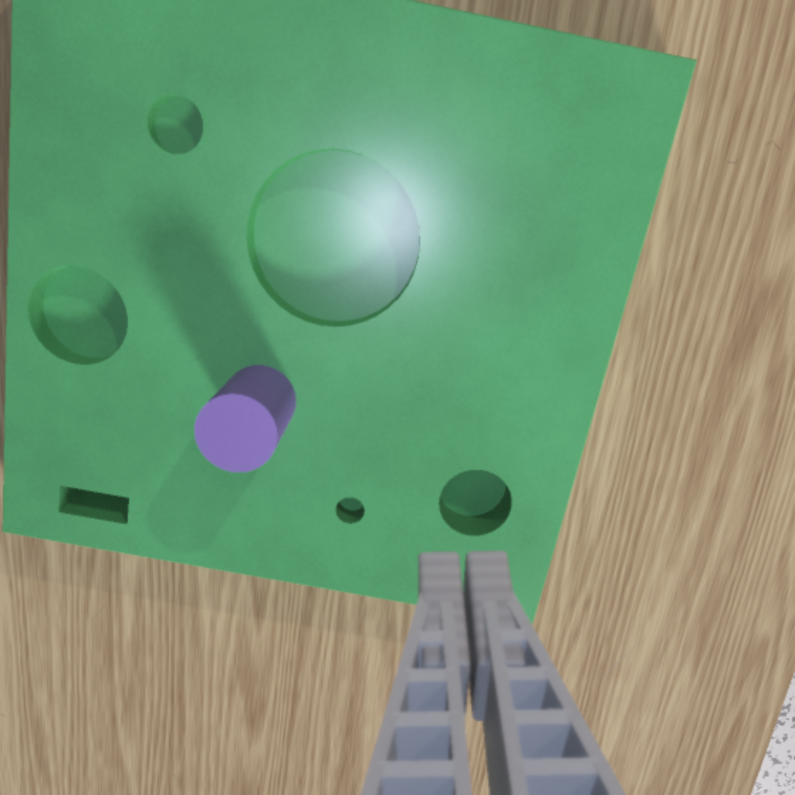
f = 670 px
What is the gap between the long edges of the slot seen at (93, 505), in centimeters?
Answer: 1.0
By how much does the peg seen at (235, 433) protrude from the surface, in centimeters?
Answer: 3.3
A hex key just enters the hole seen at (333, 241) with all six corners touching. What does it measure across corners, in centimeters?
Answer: 5.4
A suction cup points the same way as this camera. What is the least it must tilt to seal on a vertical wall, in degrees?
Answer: 73
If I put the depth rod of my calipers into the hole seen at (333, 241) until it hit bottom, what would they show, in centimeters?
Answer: 1.0
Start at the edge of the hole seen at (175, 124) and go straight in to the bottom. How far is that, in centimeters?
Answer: 0.6
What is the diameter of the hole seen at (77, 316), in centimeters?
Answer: 3.2
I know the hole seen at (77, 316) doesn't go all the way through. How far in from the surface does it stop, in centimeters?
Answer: 0.9
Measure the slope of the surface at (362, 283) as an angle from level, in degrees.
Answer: 0
